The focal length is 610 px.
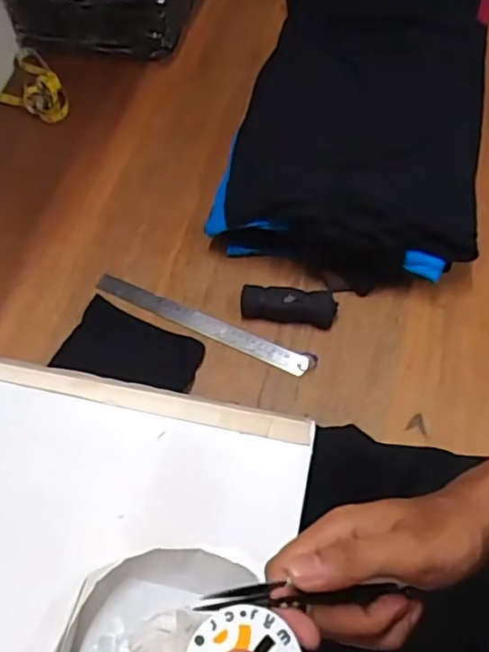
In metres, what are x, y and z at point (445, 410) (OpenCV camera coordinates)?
(0.251, 0.106, 0.762)

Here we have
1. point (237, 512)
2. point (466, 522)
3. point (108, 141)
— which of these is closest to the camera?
point (466, 522)

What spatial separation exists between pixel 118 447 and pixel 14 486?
0.102m

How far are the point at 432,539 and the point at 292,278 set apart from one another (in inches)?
22.63

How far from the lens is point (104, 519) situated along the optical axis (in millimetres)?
539

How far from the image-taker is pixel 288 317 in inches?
32.46

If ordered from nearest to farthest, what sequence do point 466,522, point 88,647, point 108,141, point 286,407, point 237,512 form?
point 466,522 < point 88,647 < point 237,512 < point 286,407 < point 108,141

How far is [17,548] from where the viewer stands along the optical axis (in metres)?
0.534

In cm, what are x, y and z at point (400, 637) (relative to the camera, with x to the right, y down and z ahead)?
(8.5, 16.9, 33.0)

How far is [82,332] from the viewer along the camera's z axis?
0.838 m

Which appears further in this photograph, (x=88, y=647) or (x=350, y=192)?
(x=350, y=192)

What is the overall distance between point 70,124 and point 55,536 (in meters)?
0.761

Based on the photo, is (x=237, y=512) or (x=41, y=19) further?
(x=41, y=19)

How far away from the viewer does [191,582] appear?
498 millimetres

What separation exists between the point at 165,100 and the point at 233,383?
0.571 m

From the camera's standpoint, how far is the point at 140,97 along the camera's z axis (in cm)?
108.4

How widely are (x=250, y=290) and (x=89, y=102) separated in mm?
509

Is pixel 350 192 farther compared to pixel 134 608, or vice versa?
pixel 350 192

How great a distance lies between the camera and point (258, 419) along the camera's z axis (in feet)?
1.924

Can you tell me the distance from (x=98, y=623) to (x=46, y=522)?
4.03 inches

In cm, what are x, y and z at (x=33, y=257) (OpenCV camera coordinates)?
(-32.7, -10.5, 93.0)

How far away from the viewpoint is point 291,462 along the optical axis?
56.5 centimetres

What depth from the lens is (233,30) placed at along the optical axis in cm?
111.5
